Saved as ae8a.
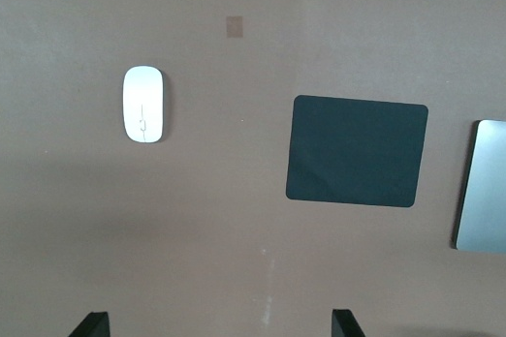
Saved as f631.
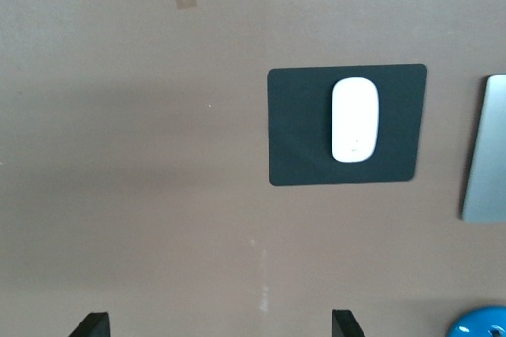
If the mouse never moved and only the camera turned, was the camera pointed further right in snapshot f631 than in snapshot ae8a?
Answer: No
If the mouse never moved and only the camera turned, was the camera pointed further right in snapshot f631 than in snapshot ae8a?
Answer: No
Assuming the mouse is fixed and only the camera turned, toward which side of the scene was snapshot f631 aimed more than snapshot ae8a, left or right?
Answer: Left
